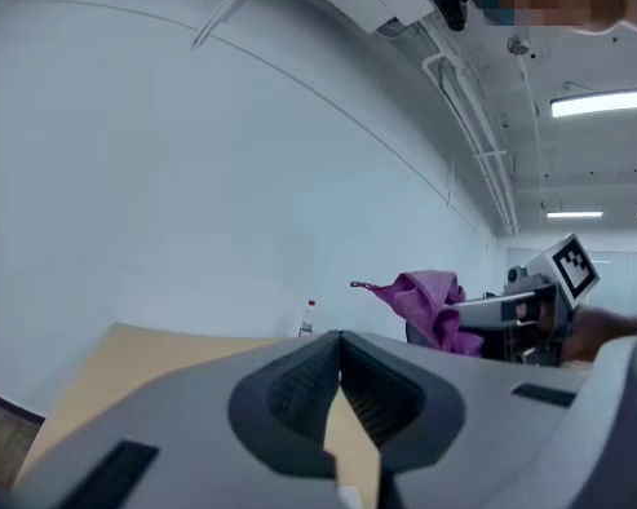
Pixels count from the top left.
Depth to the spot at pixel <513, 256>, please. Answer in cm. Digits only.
343
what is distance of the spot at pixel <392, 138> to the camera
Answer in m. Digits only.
1.32
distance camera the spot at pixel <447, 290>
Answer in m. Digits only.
0.17
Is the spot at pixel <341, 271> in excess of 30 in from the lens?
Yes
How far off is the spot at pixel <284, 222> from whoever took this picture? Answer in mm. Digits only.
959
